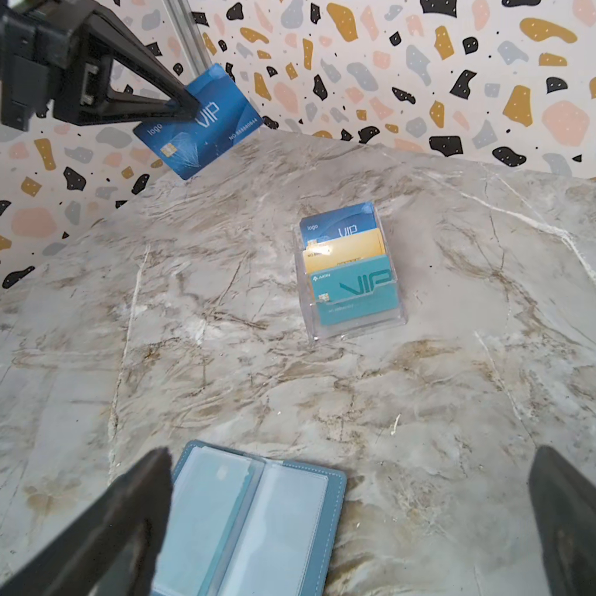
Counting pixel rows from the top of the image, which of the dark blue card at x=188, y=149 or the yellow card at x=345, y=250 has the lower row index?
The dark blue card
Were the dark blue card at x=188, y=149 swapped with the yellow card at x=345, y=250, would the dark blue card at x=188, y=149 move toward the right side of the frame?
Yes
Which side of the teal card at x=357, y=292, right or left, should a spoon go if it must sit between the teal card at x=357, y=292 and the dark blue card at x=188, y=149 in the picture?
Left
